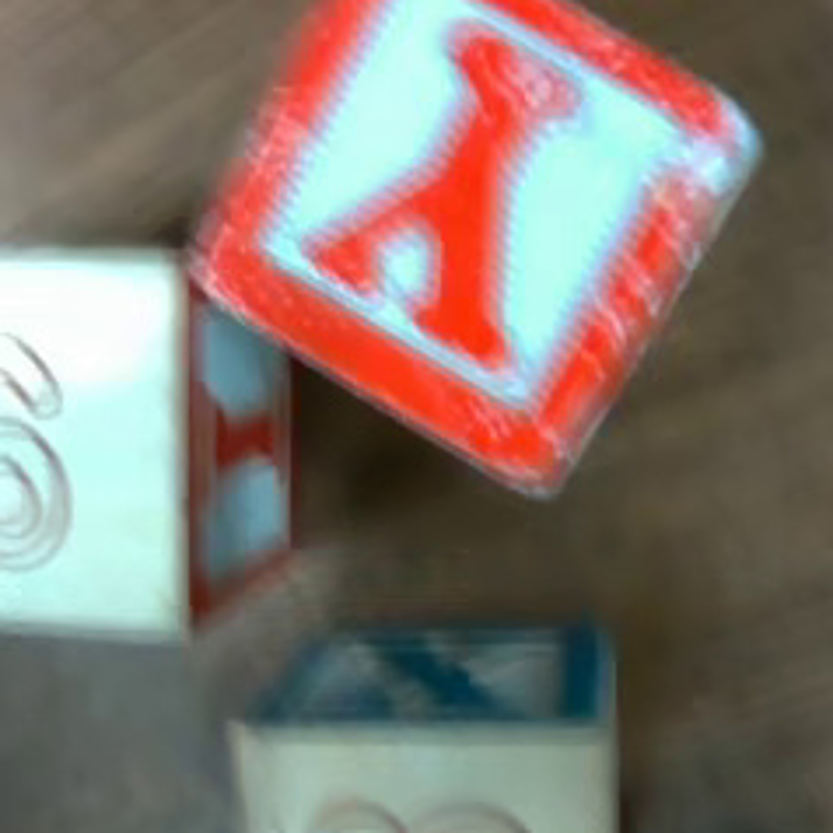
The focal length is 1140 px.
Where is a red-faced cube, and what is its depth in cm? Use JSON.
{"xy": [488, 176], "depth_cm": 7.9}
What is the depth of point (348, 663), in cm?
11.0
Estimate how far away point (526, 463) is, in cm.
8.2
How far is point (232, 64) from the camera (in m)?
0.110
